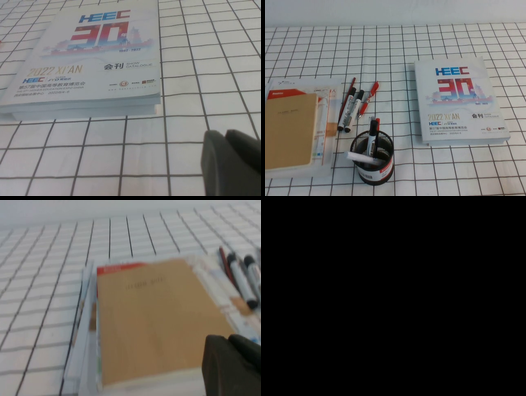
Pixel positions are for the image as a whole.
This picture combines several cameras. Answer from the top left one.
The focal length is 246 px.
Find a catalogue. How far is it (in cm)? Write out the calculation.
Location: (90, 61)
Edges: (23, 63), (159, 56)
Size in pixels = √((159 − 23)² + (63 − 56)²) = 136 px
Physical size ≈ 23.9 cm
Distance from the camera = focal length × physical size ÷ size in pixels = 246 × 23.9 ÷ 136 = 43.2 cm
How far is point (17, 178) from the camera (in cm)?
29.7
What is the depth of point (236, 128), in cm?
27.3
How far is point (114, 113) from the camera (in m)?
0.34
